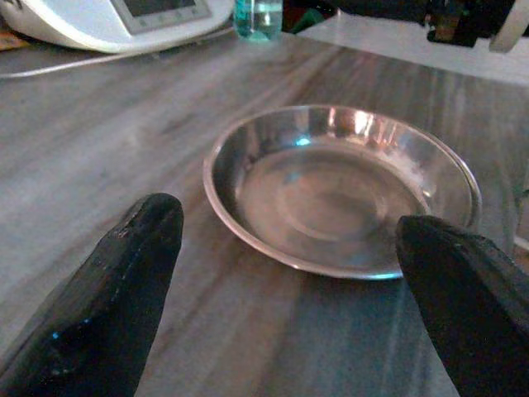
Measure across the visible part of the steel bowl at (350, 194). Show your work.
Actual size: about 16.6 cm
Endpoints: (205, 162), (476, 222)
Size in the image = sqrt((476 - 205)^2 + (222 - 162)^2) = 278 px
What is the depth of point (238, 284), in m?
0.168
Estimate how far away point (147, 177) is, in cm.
23.1
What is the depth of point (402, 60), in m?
0.430
